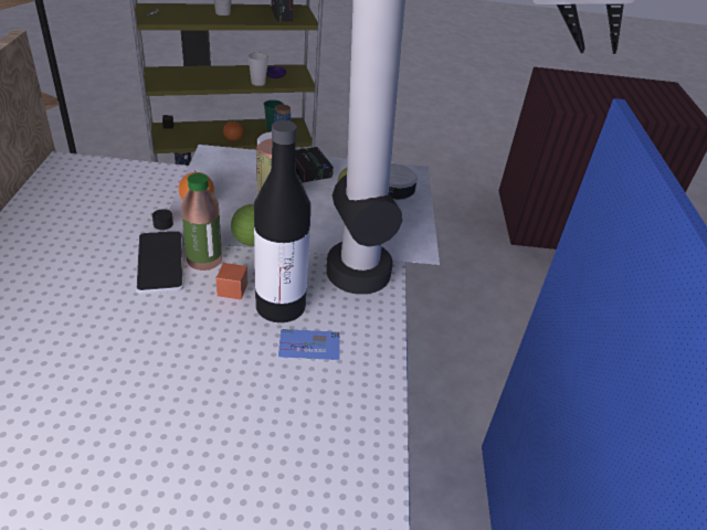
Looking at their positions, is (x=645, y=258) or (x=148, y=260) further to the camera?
(x=148, y=260)

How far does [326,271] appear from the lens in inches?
39.74

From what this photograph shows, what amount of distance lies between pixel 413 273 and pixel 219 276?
1486 mm

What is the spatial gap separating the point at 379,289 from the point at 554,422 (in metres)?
0.51

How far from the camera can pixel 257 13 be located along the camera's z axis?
7.438 ft

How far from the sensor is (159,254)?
3.286 ft

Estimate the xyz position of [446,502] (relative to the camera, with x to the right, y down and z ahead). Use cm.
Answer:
(24.6, 62.7, 164.2)

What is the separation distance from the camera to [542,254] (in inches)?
99.07

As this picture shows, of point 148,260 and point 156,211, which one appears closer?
point 148,260

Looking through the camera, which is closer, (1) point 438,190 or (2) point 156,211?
(2) point 156,211

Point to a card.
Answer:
[308,345]

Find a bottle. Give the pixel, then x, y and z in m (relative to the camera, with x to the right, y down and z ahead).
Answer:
(282, 233), at (-0.093, -0.041, 0.815)

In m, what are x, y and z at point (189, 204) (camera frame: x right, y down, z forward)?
(-0.244, -0.090, 0.924)

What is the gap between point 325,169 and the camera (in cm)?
121.8

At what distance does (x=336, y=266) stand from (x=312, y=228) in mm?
154

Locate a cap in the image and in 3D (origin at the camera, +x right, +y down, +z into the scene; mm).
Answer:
(162, 219), at (-323, -78, 1053)

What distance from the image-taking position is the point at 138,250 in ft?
3.30

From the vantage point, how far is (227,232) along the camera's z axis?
3.525 feet

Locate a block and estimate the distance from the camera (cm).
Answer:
[231,281], 92.7 cm

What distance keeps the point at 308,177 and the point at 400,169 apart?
0.18m

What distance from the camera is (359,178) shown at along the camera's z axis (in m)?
0.87
